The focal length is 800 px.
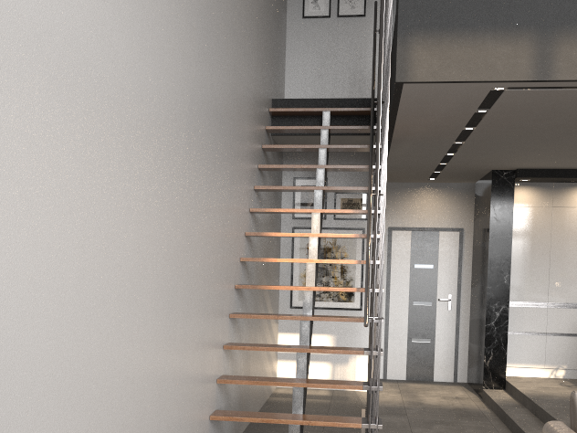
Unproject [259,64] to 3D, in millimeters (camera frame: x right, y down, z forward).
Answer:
(-275, -1394, 7654)

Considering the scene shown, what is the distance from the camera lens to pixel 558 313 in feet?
31.4

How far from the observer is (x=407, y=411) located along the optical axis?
8286 millimetres

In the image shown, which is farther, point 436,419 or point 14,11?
point 436,419

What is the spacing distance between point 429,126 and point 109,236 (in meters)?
4.03

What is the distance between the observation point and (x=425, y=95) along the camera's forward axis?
5546 mm

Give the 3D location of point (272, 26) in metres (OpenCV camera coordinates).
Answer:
(-0.18, -1.94, 8.59)

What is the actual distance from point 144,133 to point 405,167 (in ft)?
19.5

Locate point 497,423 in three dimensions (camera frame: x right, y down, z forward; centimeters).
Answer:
(205, 203, 779)

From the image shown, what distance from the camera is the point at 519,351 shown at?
958 cm

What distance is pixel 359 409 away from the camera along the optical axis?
830 centimetres

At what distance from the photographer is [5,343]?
7.41 feet

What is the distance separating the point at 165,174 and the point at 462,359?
295 inches

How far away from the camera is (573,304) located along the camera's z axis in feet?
31.4

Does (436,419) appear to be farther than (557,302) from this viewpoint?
No

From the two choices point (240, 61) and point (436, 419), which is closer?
point (240, 61)

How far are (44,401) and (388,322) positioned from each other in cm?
856

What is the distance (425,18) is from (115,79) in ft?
8.22

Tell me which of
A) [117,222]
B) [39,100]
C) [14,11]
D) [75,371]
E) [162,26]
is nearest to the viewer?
[14,11]

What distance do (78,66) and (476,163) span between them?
6.58 metres

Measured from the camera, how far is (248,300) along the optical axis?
7.18 meters

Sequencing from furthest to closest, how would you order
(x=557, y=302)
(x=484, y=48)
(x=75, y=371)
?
1. (x=557, y=302)
2. (x=484, y=48)
3. (x=75, y=371)

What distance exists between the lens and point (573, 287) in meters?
9.57
